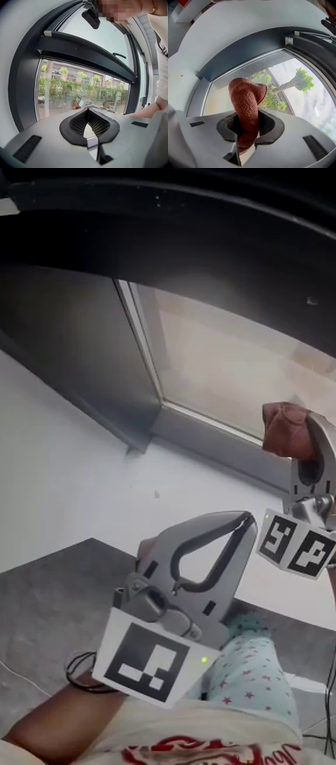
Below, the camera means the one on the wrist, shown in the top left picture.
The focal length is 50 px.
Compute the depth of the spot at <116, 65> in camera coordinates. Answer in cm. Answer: around 26.1 centimeters
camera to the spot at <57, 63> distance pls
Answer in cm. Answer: around 23.9 centimeters
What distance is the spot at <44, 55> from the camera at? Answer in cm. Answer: around 18.1 centimeters
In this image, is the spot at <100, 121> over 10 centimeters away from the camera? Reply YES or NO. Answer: NO
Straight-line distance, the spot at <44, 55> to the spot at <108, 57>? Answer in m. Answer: around 0.320 meters
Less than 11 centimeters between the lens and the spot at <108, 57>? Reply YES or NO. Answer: NO
